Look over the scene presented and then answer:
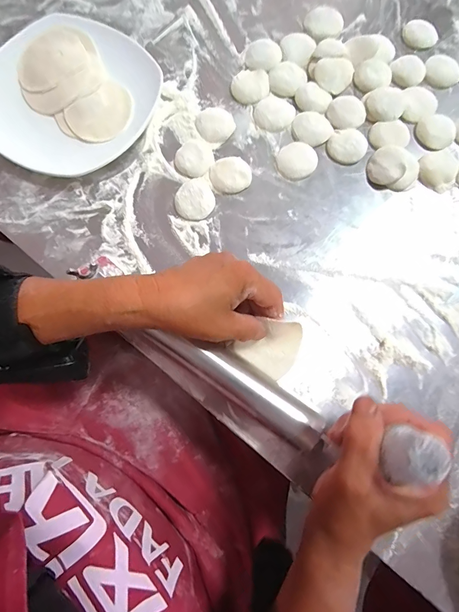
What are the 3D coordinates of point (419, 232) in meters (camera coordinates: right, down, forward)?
(0.190, -0.074, 0.337)

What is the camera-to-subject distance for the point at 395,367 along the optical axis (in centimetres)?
30.3

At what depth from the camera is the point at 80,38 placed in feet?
1.195

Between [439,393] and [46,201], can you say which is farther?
[46,201]

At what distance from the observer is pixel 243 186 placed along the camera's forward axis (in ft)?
1.120

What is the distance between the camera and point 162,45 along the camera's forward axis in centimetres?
39.0

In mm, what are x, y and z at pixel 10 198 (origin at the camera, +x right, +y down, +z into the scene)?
(-222, -109, 342)

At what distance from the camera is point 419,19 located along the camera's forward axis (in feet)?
1.295

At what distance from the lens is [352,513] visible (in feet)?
0.658

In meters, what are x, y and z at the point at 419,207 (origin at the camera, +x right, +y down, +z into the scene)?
(0.192, -0.099, 0.341)

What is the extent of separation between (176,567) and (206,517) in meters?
0.073

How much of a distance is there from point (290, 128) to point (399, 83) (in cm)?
13.6

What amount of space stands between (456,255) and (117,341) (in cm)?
37.9

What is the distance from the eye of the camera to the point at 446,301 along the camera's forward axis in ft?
1.038

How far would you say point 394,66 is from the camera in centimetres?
37.6

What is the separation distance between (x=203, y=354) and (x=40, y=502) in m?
0.145

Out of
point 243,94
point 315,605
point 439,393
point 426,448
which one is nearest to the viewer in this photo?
point 426,448

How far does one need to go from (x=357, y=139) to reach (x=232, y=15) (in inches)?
8.63

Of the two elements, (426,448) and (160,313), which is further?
(160,313)

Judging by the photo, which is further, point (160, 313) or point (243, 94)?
point (243, 94)

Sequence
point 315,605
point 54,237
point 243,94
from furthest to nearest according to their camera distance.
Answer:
point 243,94 → point 54,237 → point 315,605

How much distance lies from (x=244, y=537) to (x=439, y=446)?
241 mm

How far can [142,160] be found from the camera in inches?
13.95
